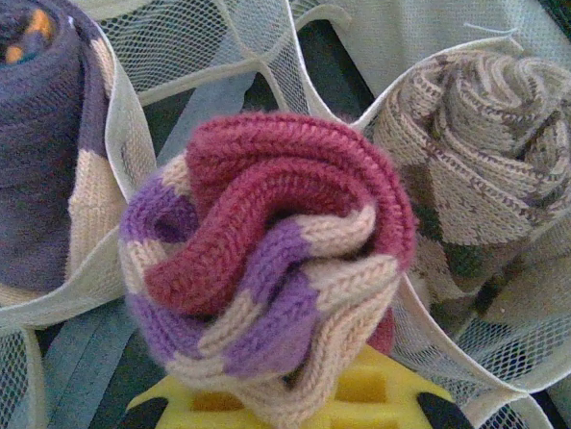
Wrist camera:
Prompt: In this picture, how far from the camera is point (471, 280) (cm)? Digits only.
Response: 11.0

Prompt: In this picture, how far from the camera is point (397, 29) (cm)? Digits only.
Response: 16.1

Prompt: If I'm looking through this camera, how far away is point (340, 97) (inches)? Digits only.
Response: 7.7

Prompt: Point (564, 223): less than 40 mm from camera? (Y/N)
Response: N

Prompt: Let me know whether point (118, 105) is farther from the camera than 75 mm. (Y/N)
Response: Y

